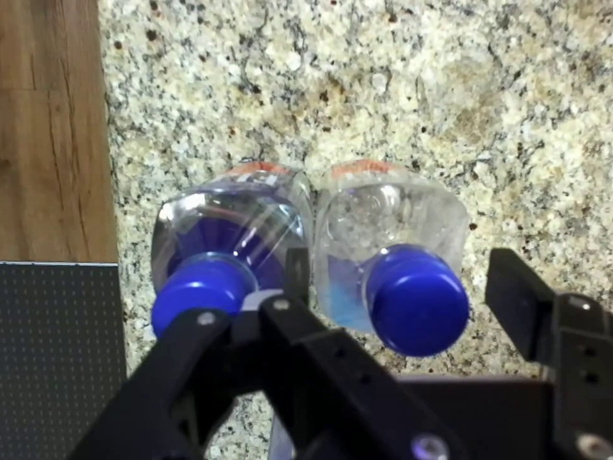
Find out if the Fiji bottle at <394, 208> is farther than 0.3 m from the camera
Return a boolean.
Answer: false
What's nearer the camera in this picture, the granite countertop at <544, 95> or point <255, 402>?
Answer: point <255, 402>
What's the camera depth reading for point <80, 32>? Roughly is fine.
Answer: 1.09 m
